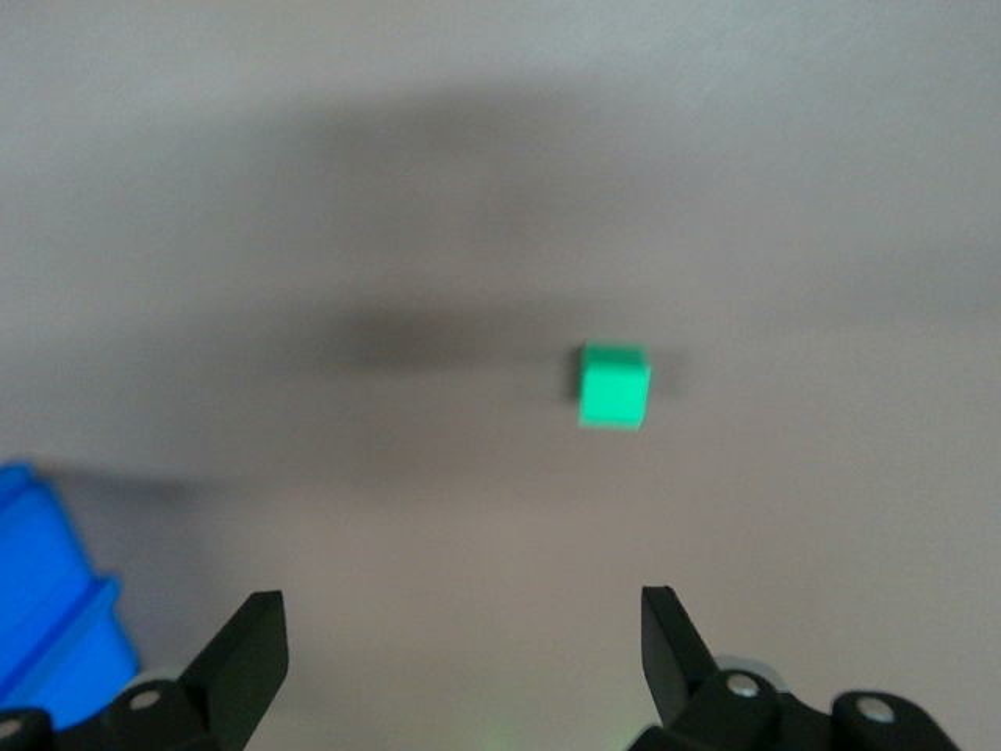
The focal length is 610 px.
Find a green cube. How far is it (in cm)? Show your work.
Position in the image: (613, 368)
Edge pixels: (613, 427), (617, 344)
Apparent span = sqrt((617 - 613)**2 + (427 - 344)**2) = 83 px
Real span ~ 5.0 cm
Depth = focal length * real span / apparent span = 610 * 5.0 / 83 = 36.7 cm
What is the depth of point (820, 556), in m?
0.419
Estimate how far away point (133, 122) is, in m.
0.329
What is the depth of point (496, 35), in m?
0.292
